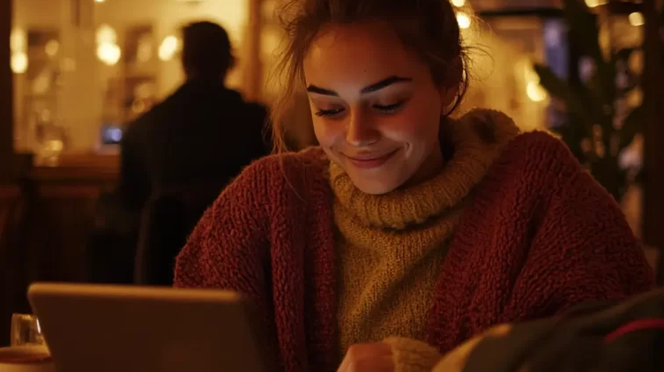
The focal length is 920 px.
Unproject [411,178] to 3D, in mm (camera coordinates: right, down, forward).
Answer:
(109, -10, 1270)

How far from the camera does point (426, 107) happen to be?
119 cm

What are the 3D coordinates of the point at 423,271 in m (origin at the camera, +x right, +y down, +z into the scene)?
(0.13, 0.12, 1.26)

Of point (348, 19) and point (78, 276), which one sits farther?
point (78, 276)

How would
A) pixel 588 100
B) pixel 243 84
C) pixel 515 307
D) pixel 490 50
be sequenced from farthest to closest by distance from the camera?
pixel 243 84 > pixel 588 100 > pixel 490 50 > pixel 515 307

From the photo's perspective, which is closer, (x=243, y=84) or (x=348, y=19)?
(x=348, y=19)

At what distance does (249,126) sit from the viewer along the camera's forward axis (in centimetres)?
294

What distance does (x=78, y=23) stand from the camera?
7196 millimetres

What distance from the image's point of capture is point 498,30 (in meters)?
6.42

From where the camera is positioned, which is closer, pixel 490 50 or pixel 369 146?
pixel 369 146

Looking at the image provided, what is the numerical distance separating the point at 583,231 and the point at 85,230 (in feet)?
9.63

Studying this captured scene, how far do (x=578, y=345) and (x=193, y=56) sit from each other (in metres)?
2.52

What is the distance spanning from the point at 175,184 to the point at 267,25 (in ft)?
11.4

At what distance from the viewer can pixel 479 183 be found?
125 cm

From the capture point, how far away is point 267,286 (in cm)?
128

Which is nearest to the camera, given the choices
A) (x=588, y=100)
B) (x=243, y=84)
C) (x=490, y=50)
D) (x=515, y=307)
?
(x=515, y=307)

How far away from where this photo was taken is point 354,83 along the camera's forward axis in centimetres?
114

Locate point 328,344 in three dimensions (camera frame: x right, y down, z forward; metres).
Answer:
(0.00, 0.22, 1.25)

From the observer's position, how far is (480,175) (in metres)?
1.23

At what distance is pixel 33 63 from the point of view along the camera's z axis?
7.14 metres

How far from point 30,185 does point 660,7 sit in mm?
2600

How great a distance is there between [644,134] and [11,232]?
270cm

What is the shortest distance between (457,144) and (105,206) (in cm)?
207
